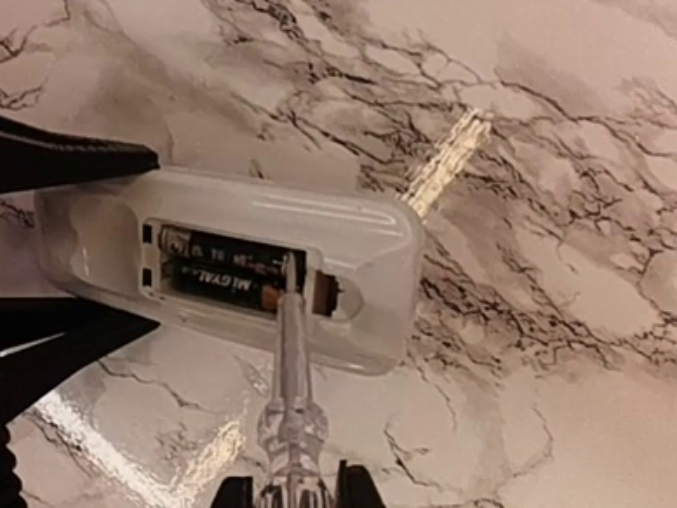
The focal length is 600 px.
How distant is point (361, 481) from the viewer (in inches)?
3.61

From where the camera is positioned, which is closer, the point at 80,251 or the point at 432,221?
the point at 80,251

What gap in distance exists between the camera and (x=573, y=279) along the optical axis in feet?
0.767

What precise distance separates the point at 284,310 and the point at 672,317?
184mm

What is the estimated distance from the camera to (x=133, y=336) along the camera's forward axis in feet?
0.606

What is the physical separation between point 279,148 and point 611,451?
18.8 centimetres

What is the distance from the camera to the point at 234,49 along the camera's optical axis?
0.780ft

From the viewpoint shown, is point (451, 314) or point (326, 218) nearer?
point (326, 218)

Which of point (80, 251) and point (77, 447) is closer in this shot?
point (80, 251)

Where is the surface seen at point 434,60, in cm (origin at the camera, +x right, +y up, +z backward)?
(4.1, 8.0, -24.0)

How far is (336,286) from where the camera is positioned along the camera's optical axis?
154mm

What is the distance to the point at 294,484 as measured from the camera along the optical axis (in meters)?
0.091

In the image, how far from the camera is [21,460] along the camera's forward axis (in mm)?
219

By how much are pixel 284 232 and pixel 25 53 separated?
0.565 feet

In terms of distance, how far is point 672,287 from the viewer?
23.5 cm

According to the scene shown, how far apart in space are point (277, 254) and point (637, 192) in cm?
16.9

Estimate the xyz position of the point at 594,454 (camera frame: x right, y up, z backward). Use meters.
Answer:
(0.107, -0.085, -0.228)

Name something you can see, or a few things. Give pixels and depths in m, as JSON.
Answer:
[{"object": "screwdriver", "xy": [288, 381], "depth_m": 0.111}]
